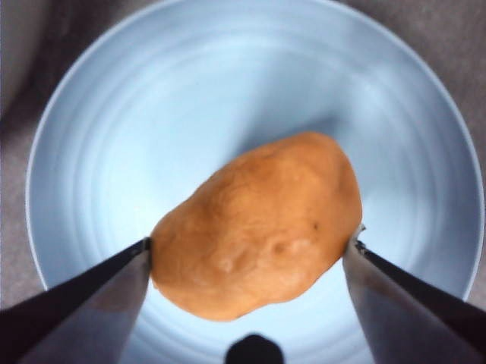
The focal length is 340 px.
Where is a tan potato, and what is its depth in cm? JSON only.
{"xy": [244, 246], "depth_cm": 10.4}
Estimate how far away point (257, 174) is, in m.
0.112
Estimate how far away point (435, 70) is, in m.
0.156
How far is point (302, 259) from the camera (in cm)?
10.5
